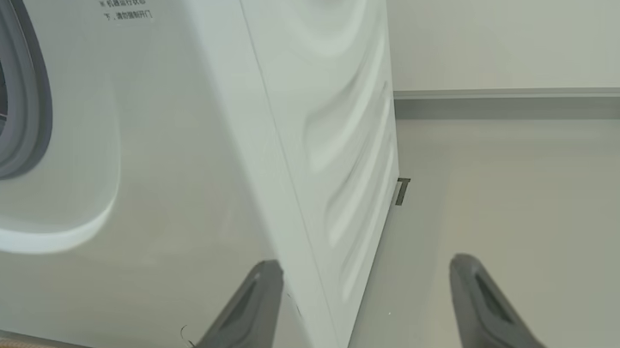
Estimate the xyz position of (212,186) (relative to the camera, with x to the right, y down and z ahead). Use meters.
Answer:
(-0.065, 0.009, 0.300)

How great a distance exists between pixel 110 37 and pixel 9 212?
0.30 m

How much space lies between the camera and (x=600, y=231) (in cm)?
58.4

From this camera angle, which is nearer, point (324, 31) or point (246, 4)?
point (246, 4)

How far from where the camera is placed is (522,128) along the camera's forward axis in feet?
2.77

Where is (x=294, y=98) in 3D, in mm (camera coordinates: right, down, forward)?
(-10, -59, 342)

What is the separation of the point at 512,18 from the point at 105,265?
0.75 meters

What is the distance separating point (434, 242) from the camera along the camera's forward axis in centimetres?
64.3

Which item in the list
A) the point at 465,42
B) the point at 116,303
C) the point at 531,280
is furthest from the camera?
the point at 465,42

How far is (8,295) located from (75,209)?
0.24m

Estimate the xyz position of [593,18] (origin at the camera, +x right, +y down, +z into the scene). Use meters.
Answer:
(0.509, -0.284, 0.712)

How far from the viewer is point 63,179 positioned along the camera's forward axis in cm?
38.8

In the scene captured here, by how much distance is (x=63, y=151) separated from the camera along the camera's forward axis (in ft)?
1.19

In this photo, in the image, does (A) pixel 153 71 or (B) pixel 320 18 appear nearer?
(A) pixel 153 71

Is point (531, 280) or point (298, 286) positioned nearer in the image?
point (298, 286)

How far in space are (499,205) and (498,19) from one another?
0.35 m

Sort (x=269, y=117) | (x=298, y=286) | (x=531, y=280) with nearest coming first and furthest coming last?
(x=269, y=117), (x=298, y=286), (x=531, y=280)

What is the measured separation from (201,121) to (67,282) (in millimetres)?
313

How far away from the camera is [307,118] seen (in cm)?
36.7

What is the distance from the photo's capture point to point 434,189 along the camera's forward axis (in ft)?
2.44

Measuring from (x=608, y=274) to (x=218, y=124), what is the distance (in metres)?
0.56

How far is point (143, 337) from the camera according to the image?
50.6cm

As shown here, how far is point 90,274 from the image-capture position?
43.9cm
